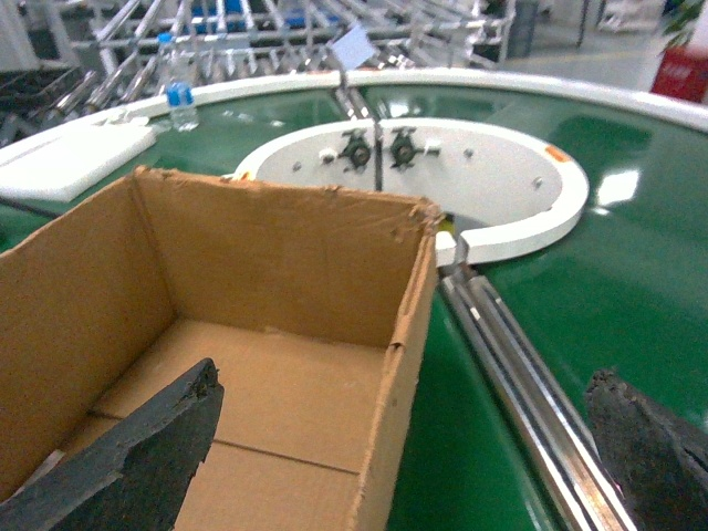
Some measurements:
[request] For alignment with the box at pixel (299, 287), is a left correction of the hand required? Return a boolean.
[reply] true
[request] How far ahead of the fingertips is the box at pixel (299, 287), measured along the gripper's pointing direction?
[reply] Approx. 32.3 centimetres.
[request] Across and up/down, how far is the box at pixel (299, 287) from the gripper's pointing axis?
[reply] Left by 7.7 centimetres, down by 17.7 centimetres.
